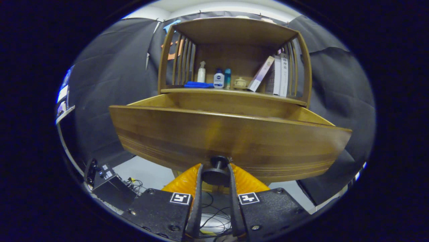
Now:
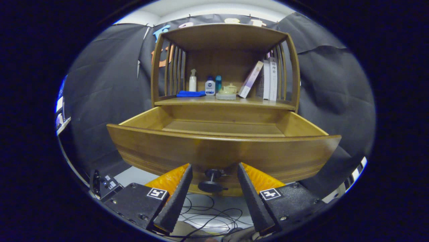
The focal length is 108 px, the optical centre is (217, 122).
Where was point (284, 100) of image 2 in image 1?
[294, 96]
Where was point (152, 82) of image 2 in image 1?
[160, 73]
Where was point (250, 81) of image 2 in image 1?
[260, 74]
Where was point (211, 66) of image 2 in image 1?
[221, 60]
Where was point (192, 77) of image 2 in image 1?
[201, 69]
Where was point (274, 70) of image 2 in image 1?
[285, 65]
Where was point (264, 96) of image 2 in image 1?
[274, 92]
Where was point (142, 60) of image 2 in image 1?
[151, 53]
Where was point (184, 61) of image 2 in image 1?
[194, 54]
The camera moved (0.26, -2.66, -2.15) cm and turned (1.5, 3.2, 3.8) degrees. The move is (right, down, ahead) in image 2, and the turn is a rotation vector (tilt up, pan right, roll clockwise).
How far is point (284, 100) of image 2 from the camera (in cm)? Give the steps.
Match in image 1: (294, 96)
Lens distortion: too large to triangulate
Estimated depth ≈ 39.8 cm
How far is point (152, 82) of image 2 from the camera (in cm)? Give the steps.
Match in image 1: (160, 73)
Lens distortion: too large to triangulate
Estimated depth ≈ 33.6 cm
